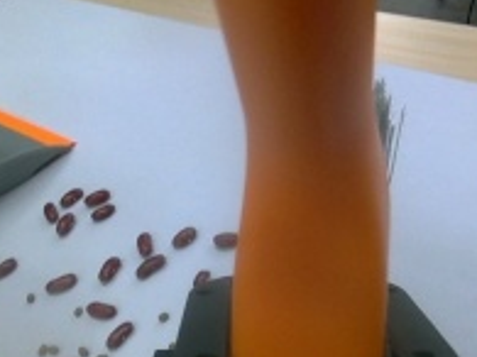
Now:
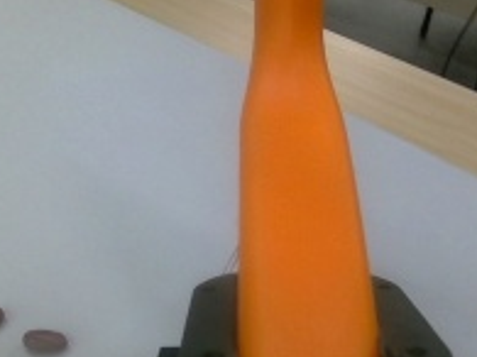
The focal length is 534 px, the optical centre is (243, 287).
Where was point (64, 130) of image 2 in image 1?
[193, 118]
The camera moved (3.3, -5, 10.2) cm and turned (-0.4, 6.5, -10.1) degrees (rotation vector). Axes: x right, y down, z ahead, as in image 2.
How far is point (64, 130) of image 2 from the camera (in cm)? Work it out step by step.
In image 1: (193, 118)
Lens distortion: small
With the camera's turn undone = (193, 118) rotated by (0.4, -6.5, 10.1) degrees = (163, 100)
Shift in x = 163 - 64 = 99 px
Pixels from centre = 163 - 243 = -80 px
Depth = (focal length · move right - pixels from centre · move ahead) / shift = (534 · 3.3 - (-80) · 10.2) / 99 = (1762.2 - (-816)) / 99 = 2578.2 / 99 = 26.0 cm
